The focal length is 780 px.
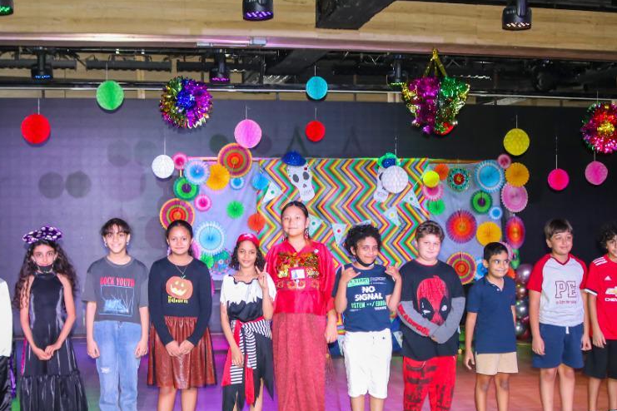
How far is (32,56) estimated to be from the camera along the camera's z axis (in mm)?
9351

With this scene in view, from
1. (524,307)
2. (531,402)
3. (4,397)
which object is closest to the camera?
(4,397)

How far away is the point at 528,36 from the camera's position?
6908 millimetres

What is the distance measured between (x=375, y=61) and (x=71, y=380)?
5.51 metres

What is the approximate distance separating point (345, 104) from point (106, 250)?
134 inches

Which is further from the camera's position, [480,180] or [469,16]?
[480,180]

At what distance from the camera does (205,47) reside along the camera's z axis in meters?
6.76

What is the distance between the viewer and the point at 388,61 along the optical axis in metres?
8.77

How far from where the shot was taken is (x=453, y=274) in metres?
4.66

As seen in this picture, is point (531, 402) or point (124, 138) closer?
point (531, 402)

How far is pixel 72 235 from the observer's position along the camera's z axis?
9.19 m

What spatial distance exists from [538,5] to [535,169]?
13.9 feet

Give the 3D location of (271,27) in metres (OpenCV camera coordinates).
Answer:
(-0.30, -1.45, 6.44)

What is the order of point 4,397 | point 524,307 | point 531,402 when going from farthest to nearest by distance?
point 524,307 > point 531,402 > point 4,397

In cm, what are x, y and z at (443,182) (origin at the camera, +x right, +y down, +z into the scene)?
(164, -27, 949)

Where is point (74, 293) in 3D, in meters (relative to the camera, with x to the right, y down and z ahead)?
(-1.33, 0.50, 4.37)

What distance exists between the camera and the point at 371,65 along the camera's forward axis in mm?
9105

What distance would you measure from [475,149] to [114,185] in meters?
4.53

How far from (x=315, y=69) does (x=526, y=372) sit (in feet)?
13.8

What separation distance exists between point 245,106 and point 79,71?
224 centimetres

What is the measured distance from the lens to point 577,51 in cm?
706

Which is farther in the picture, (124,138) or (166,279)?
(124,138)

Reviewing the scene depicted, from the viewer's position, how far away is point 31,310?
4250mm
